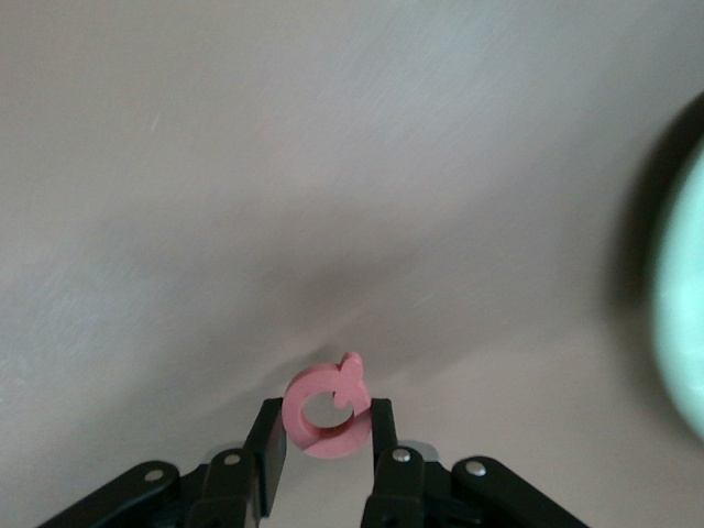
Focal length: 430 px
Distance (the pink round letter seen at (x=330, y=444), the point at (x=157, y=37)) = 16.2 centimeters
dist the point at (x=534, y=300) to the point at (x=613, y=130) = 7.8 centimeters
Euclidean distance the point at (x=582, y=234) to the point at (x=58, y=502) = 26.0 centimeters
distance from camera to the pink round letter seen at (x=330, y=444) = 15.1 centimeters
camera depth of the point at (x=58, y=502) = 19.0 centimeters
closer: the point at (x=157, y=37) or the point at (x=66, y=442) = The point at (x=157, y=37)
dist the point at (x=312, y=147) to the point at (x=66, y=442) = 16.7 centimeters
